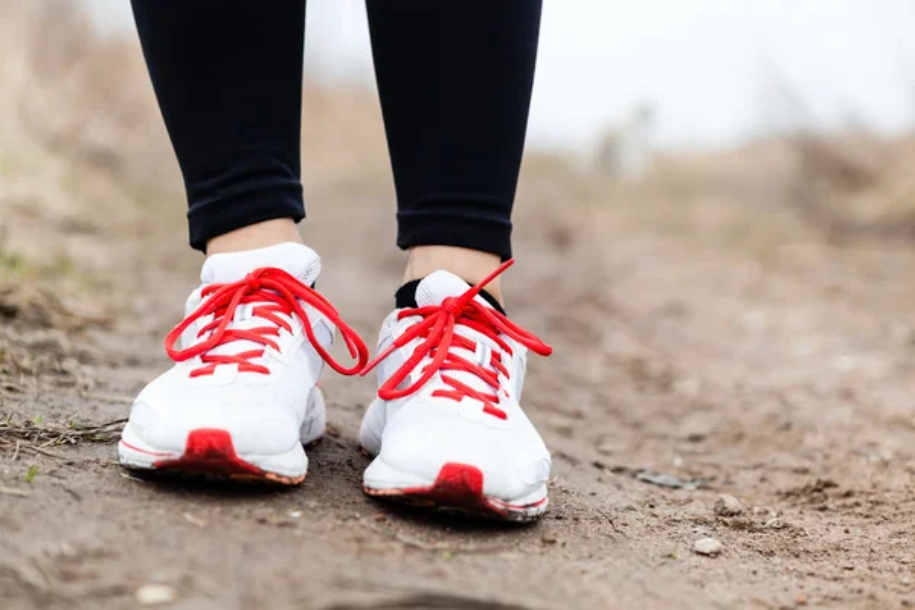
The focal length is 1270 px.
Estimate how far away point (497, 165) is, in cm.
77.3
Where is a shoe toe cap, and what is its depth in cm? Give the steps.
Location: (470, 450)
Edges: (383, 446), (549, 468)
Span in the image = √((549 - 383)² + (468 - 446)²) = 167 px
Real span ≈ 9.3 cm
Depth = focal length · real span / span in the image = 1270 · 9.3 / 167 = 70.7 cm
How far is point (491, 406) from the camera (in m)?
0.739
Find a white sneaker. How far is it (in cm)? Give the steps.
Location: (455, 407)
Edges: (433, 273), (473, 511)
Span in the image = √((473 - 433)² + (511 - 273)²) = 241 px
Real span ≈ 14.0 cm
Depth = focal length · real span / span in the image = 1270 · 14.0 / 241 = 73.8 cm
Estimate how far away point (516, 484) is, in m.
0.707
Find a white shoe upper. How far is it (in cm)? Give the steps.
Location: (244, 360)
Edges: (141, 464), (314, 253)
Span in the image = √((314 - 141)² + (464 - 253)²) = 273 px
Real span ≈ 15.9 cm
Depth = focal length · real span / span in the image = 1270 · 15.9 / 273 = 74.0 cm
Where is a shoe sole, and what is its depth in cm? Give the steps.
Location: (224, 453)
Edges: (121, 461), (322, 435)
Span in the image = √((322 - 121)² + (461 - 435)²) = 203 px
Real span ≈ 11.0 cm
Depth = focal length · real span / span in the image = 1270 · 11.0 / 203 = 68.8 cm
